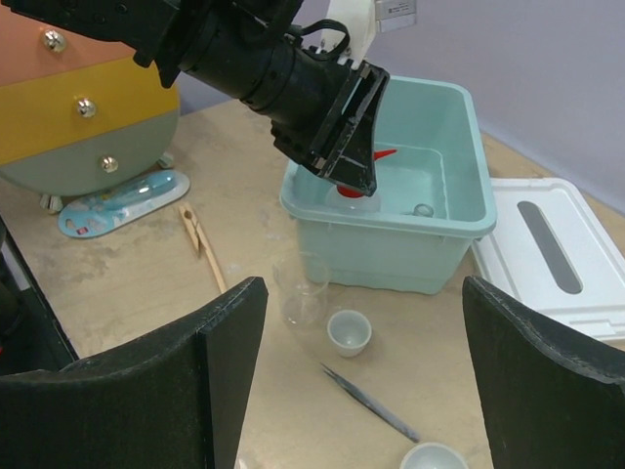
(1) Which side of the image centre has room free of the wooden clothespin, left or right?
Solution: right
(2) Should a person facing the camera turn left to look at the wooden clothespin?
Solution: no
